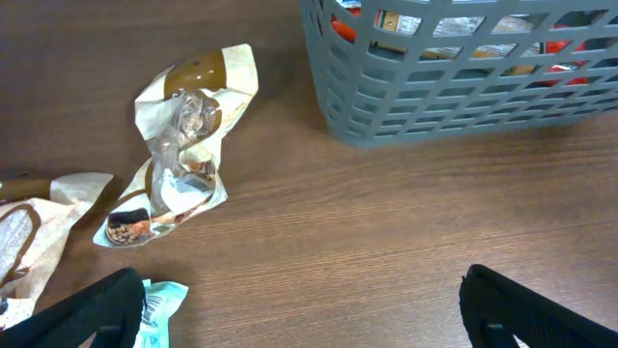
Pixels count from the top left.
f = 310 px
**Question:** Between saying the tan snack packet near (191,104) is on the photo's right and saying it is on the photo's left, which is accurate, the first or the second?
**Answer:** The second.

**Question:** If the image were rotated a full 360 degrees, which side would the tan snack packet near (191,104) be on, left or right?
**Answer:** Left.

